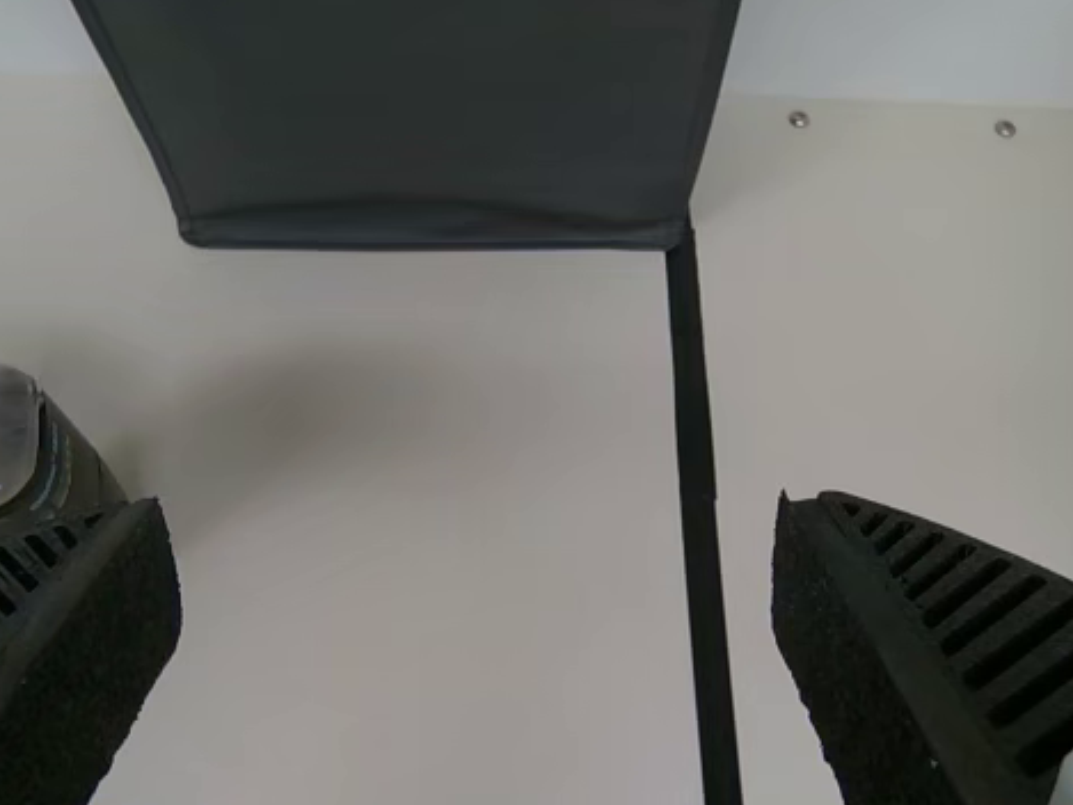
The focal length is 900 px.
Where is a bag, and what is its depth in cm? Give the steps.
Location: (342, 81)
Opposite edges: (115, 81), (719, 81)
Span in pixels = 719 − 115 = 604 px
Real span ≈ 28.9 cm
Distance = focal length × real span / span in pixels = 900 × 28.9 / 604 = 43.1 cm
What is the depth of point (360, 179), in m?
0.480
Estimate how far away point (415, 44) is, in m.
0.395
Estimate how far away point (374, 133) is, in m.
0.448
